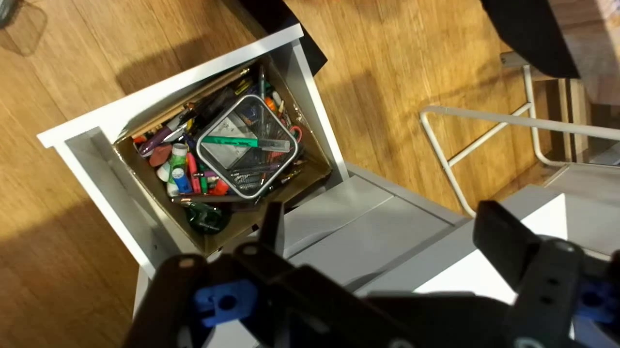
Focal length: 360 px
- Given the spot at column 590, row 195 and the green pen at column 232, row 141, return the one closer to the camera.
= green pen at column 232, row 141
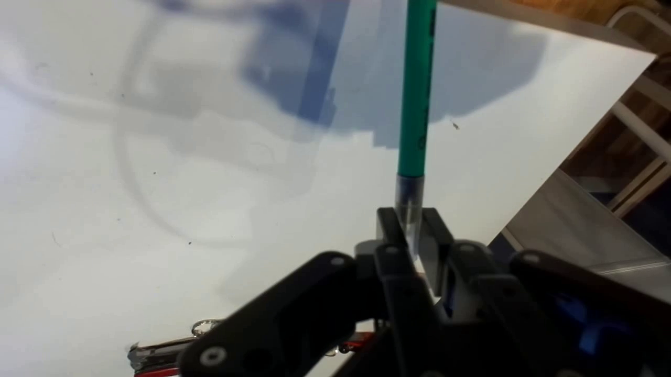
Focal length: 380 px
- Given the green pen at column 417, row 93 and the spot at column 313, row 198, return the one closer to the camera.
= green pen at column 417, row 93
